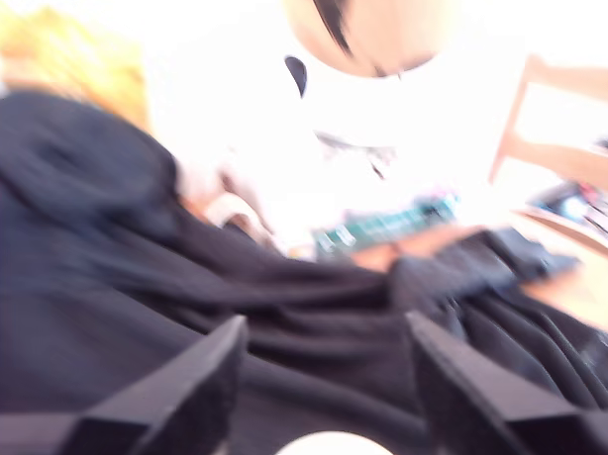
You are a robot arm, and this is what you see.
> So how far away from us is the spot at (247,395) in this picture? Roughly is fine.
about 0.35 m
> Where along the depth axis is the spot at (212,181), counting from the camera? Roughly is fine.
about 0.49 m
> What's the distance between the spot at (95,38) and the spot at (111,333)? Roughly is fine.
about 0.26 m
> what is the distance from camera to the spot at (95,38) minus the distance to the spot at (217,365)
Roughly is fine.
about 0.30 m
> In this image, which is closer: the spot at (323,304) or the spot at (5,264)?
the spot at (5,264)
> i need the depth for the spot at (111,333)
Roughly is fine.
about 0.35 m
